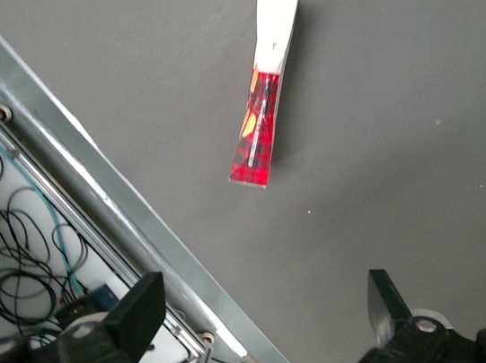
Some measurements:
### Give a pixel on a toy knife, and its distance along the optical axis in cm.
Not in view.

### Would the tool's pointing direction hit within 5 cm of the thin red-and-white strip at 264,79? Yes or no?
No.

